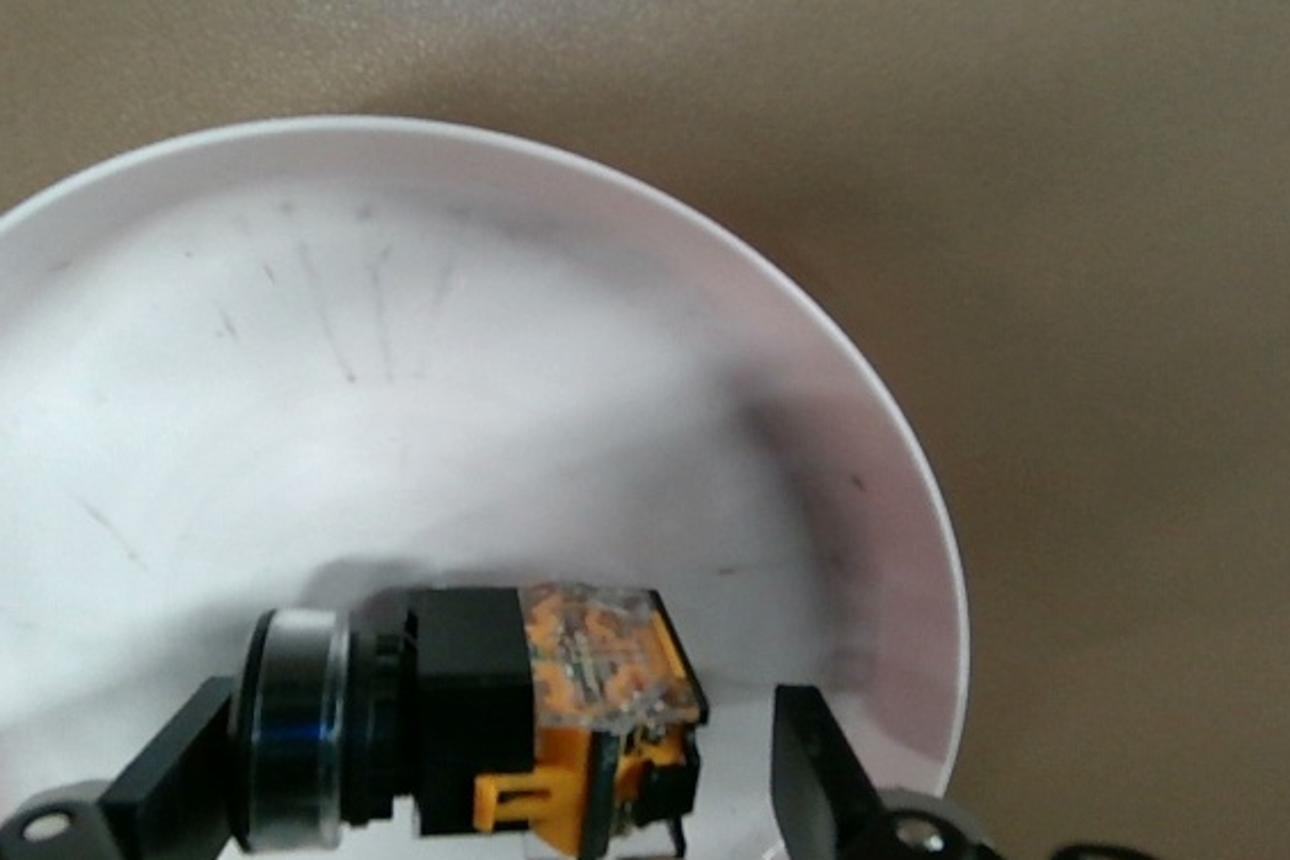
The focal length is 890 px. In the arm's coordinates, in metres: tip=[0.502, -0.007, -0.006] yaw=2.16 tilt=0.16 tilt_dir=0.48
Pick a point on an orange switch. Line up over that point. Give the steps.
Orange switch: pixel (529, 691)
Spot straight below the gripper: (521, 706)
Offset right in the picture ~ 0.004 m
Offset up in the picture ~ 0.025 m
Picture right, in the arm's axes = (cos(yaw), sin(yaw)) = (cos(2.16), sin(2.16)) = (-0.556, 0.831)
Picture up, in the arm's axes = (-sin(yaw), cos(yaw)) = (-0.831, -0.556)
Move = offset right * picture right + offset up * picture up = 0.004 * (-0.556, 0.831) + 0.025 * (-0.831, -0.556) = (-0.023, -0.011) m
New position = tip + move = (0.502, -0.007) + (-0.023, -0.011) = (0.479, -0.018) m
Length of the move = sqrt((-0.023)**2 + (-0.011)**2) = 0.025 m
Lined up to begin with (within 0.02 m)? 0.025 >= 0.02, so no
